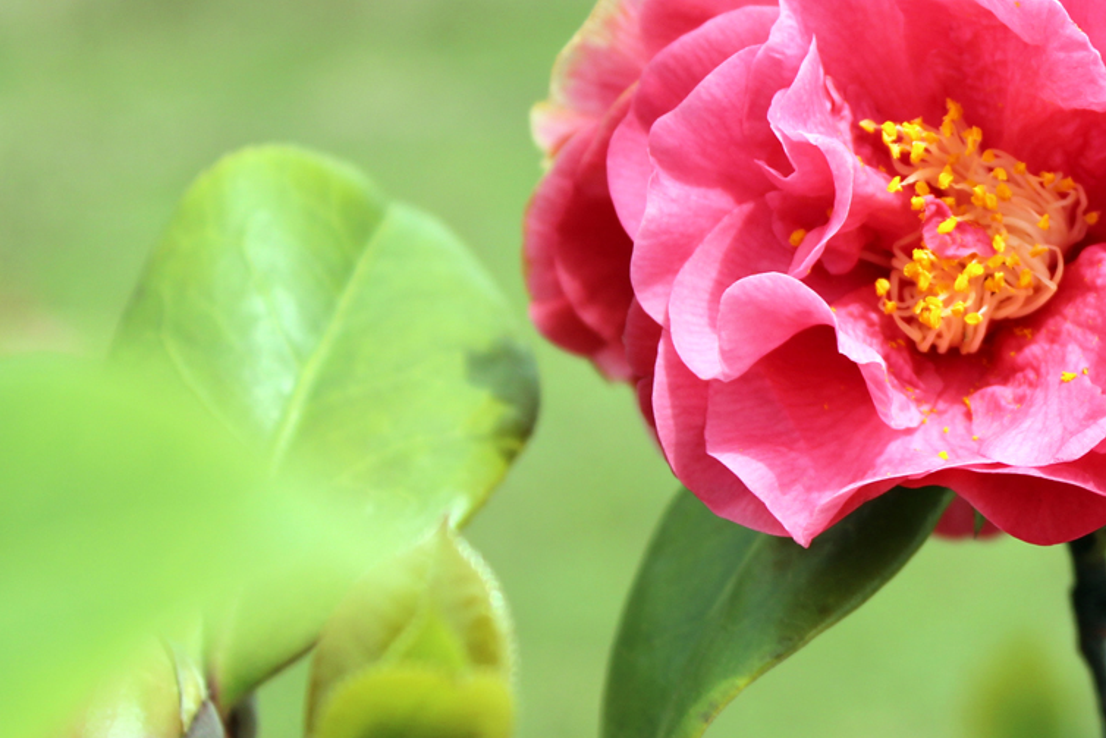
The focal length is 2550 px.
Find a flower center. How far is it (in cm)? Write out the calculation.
Position in the image: (973, 234)
Edges: (951, 100), (979, 348)
Size in the image = √((979 − 951)² + (348 − 100)²) = 250 px
Real size ≈ 2.9 cm
Distance from the camera = focal length × real size / size in the image = 2550 × 2.9 / 250 = 29.6 cm
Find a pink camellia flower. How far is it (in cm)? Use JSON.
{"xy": [926, 179], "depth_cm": 30.3}
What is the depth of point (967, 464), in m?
0.275
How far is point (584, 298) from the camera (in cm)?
30.9
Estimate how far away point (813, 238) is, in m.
0.291
